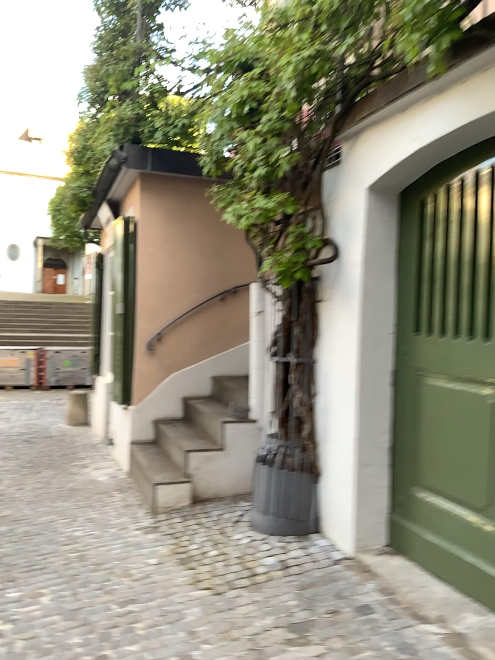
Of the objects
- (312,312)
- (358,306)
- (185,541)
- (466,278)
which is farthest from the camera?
(312,312)

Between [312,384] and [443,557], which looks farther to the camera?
[312,384]

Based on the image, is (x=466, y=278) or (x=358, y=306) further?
(x=358, y=306)

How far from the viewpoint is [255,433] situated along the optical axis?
395 cm

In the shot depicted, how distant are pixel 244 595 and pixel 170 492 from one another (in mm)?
1290

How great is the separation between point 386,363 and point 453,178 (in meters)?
0.93

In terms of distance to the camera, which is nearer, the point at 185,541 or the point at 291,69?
the point at 291,69

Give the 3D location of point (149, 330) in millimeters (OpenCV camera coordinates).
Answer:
(-859, 64, 4883)

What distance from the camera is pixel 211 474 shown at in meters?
3.79

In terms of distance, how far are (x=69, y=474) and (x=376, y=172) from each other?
351 cm

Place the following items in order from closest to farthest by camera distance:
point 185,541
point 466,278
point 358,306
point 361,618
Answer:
point 361,618, point 466,278, point 358,306, point 185,541

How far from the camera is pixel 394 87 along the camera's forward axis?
2492 mm

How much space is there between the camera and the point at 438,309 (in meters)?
2.56

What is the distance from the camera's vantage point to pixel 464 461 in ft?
7.79

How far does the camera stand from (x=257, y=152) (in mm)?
3295

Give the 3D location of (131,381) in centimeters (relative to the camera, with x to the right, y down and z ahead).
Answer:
(-101, 52, 486)

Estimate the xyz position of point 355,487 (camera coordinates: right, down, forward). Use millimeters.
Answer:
(560, 843, 2826)

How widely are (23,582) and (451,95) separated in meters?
2.95

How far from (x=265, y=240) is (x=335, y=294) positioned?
0.94m

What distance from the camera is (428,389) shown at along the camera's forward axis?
8.63 feet

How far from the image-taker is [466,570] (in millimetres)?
2309

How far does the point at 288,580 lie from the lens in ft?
8.22

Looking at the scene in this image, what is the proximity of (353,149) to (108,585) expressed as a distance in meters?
2.52
